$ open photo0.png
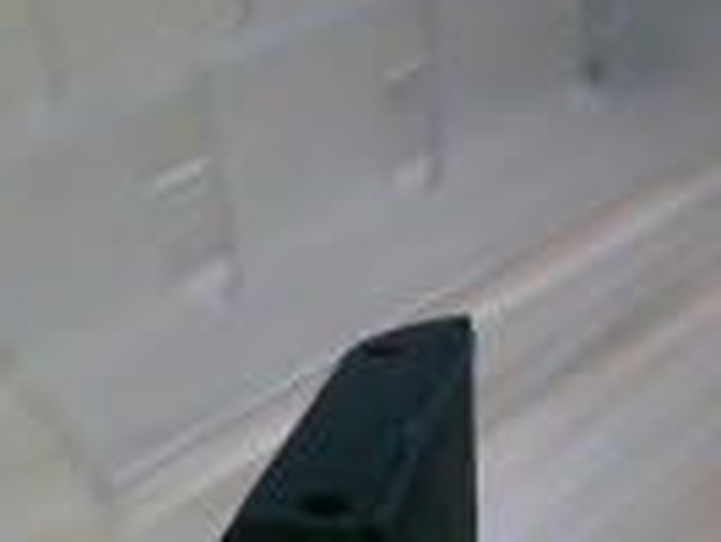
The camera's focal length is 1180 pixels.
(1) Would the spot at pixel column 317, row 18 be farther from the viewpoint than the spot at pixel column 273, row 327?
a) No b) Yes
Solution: a
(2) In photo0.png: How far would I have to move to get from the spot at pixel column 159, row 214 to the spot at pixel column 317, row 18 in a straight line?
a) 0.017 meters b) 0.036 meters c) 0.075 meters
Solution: b
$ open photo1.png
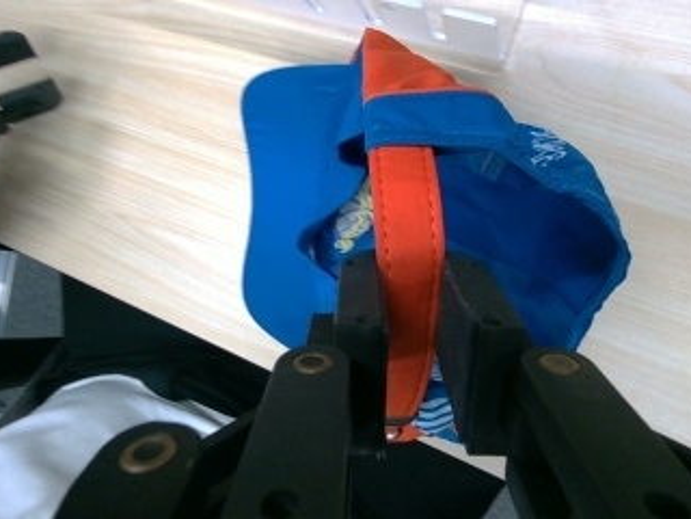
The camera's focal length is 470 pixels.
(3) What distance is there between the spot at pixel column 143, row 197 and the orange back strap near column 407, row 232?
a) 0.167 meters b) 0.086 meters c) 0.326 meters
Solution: c
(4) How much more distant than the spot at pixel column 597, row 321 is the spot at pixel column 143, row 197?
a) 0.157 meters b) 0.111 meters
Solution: b
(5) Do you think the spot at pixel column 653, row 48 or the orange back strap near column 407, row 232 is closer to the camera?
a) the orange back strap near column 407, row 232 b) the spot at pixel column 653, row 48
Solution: a
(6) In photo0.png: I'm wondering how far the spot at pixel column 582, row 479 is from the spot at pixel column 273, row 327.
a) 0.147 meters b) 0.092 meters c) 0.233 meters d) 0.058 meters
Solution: d
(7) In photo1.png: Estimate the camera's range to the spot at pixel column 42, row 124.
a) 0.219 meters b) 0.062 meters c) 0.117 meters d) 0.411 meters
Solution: d
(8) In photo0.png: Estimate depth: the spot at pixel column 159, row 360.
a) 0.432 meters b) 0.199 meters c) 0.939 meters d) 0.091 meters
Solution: b
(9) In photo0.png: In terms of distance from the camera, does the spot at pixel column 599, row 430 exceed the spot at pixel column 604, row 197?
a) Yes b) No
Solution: b
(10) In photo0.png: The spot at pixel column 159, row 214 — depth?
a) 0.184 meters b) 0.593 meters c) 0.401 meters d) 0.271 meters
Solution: a
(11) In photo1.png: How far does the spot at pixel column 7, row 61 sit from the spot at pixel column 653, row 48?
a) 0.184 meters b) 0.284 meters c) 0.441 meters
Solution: c
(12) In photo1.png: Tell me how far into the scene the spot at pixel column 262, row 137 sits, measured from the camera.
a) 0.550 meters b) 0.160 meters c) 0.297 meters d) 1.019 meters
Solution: c
